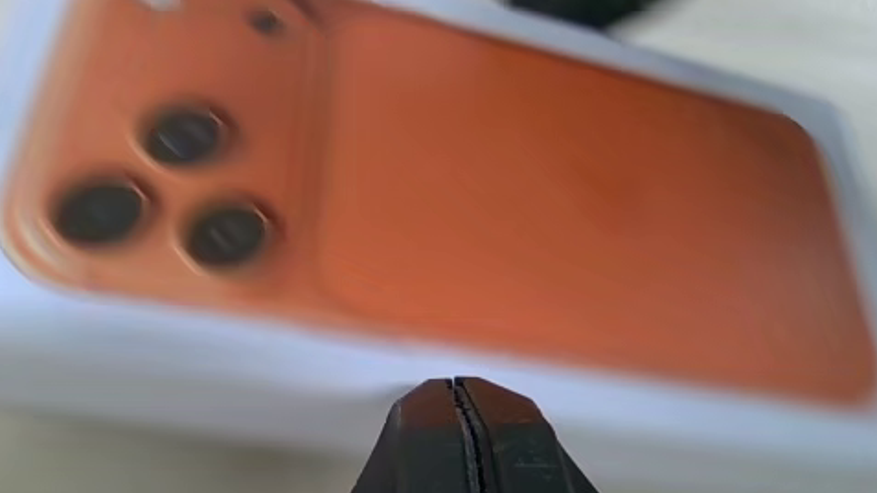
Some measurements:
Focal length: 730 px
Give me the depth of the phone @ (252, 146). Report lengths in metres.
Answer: About 0.111 m.
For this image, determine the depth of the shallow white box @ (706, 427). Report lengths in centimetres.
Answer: 10.4 cm or so.
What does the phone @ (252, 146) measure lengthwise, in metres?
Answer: I'd guess 0.141 m.
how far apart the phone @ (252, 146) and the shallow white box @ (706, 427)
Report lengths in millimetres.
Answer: About 79 mm, straight-line.
